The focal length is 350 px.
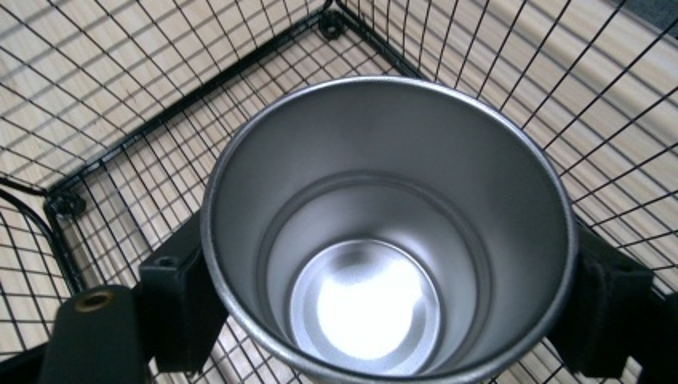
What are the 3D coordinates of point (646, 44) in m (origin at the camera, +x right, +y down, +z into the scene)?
(0.174, -0.083, 0.195)

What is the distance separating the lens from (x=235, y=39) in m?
0.23

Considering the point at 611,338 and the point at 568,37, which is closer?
the point at 611,338

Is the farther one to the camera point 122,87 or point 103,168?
point 122,87

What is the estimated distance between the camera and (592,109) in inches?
7.26

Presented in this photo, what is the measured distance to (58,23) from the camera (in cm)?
24.5

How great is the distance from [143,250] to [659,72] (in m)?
0.29

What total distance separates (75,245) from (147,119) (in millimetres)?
79

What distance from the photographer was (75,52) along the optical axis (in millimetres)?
234

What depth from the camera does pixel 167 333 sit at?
0.216 ft

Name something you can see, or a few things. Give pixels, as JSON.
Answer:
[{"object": "shiny metal cup", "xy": [387, 232]}]

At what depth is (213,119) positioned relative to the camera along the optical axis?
7.99 inches

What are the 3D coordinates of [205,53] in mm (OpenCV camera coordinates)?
(-86, -89, 223)

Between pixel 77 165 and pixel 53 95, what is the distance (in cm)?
5.9

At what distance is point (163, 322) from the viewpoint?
0.07 metres

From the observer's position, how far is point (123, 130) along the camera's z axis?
0.21 m

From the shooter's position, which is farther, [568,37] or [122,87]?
[122,87]

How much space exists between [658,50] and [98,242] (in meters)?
0.32
